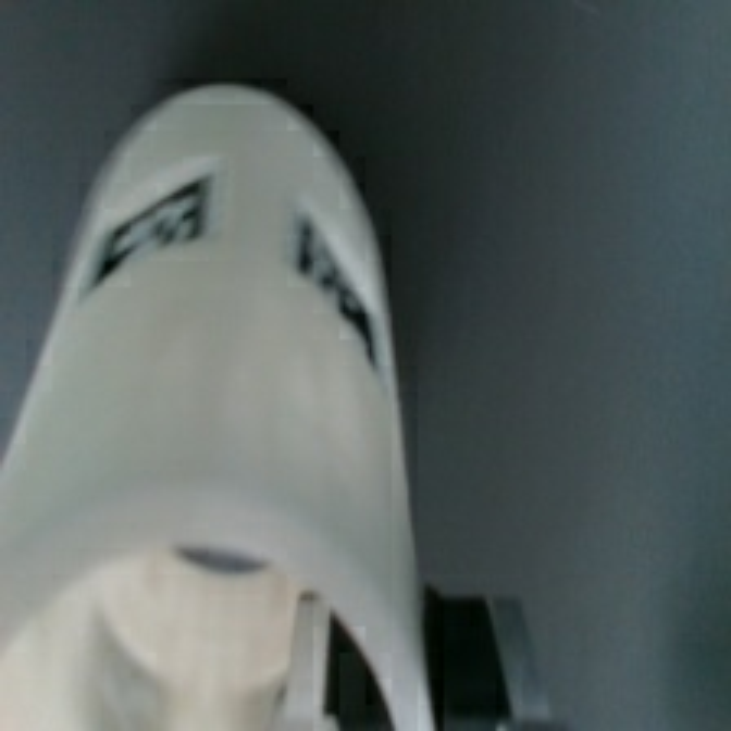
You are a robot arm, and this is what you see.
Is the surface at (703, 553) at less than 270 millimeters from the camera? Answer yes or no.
Yes.
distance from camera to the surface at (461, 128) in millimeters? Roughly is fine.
148 millimeters.
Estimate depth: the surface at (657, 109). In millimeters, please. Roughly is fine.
146 millimeters.
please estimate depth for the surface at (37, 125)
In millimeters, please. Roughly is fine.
150 millimeters.
